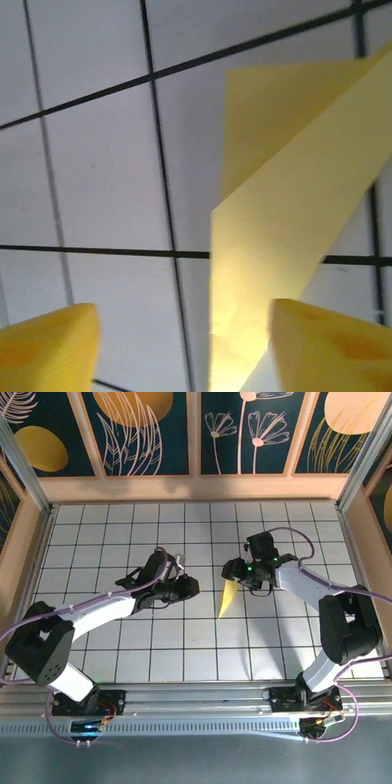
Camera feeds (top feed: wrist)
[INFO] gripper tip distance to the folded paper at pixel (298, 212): 8 cm
